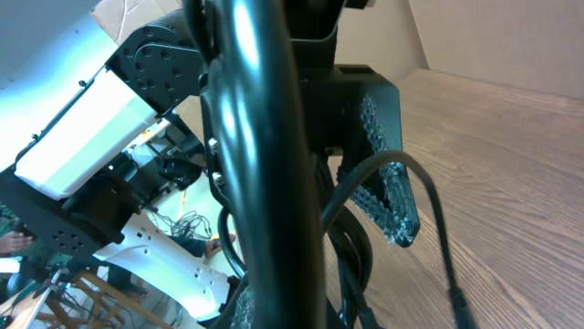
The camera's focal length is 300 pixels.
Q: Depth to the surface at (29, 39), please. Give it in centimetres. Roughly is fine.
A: That's 272 centimetres.
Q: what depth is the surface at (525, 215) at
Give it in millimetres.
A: Depth: 478 millimetres.
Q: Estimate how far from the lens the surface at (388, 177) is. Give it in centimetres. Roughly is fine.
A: I'd say 14 centimetres.
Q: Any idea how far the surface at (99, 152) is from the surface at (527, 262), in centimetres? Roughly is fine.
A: I get 57 centimetres.
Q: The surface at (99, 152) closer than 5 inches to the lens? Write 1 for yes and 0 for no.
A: 0
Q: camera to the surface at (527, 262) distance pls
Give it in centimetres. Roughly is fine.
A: It's 43 centimetres away.
